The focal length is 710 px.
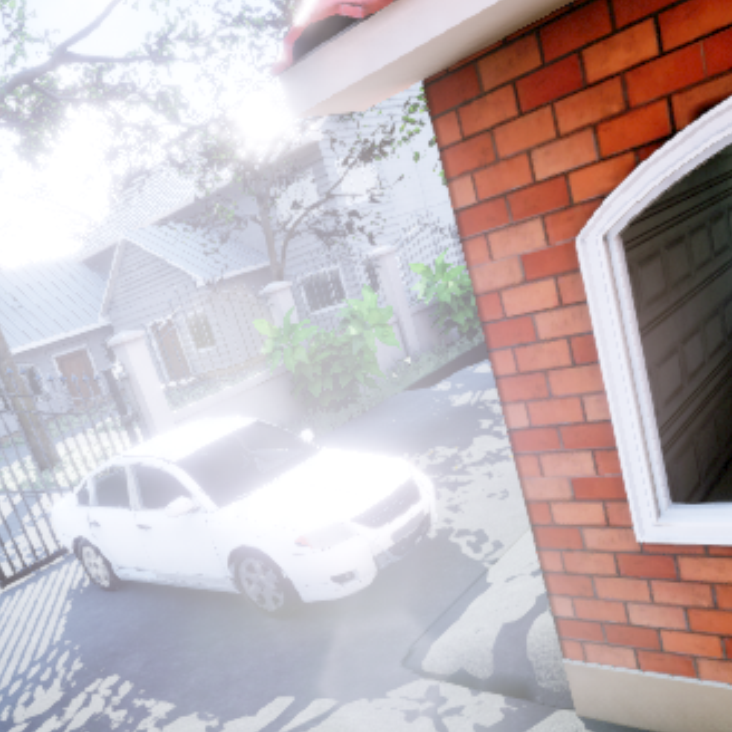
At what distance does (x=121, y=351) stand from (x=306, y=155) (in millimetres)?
14937

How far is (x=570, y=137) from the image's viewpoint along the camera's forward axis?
291cm

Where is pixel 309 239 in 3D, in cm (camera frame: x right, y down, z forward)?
(-200, -401, 2469)

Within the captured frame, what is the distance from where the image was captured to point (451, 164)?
10.6ft

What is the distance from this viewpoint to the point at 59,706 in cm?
509

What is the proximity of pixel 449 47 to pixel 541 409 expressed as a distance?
1480mm

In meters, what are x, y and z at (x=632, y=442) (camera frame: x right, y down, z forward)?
(1.08, 0.34, 3.05)

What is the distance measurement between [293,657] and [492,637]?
61.1 inches

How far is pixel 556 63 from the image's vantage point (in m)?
2.88

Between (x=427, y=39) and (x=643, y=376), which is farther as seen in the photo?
(x=643, y=376)

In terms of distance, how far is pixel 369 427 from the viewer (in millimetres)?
11523

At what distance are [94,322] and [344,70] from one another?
2847cm

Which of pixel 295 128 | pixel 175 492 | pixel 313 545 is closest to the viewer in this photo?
pixel 313 545

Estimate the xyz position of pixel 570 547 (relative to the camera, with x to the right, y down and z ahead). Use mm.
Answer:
(950, 872, 3375)

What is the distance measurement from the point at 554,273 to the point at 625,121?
1.90 ft

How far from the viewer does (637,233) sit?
4481 millimetres

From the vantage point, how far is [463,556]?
587 centimetres

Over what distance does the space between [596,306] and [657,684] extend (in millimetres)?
1794

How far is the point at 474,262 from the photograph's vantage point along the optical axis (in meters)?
3.27

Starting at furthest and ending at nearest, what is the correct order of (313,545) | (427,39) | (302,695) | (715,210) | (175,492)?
(175,492) > (715,210) > (313,545) > (302,695) > (427,39)

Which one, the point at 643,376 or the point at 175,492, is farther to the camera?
the point at 175,492

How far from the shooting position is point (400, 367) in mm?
14375

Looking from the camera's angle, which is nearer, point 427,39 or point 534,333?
point 427,39
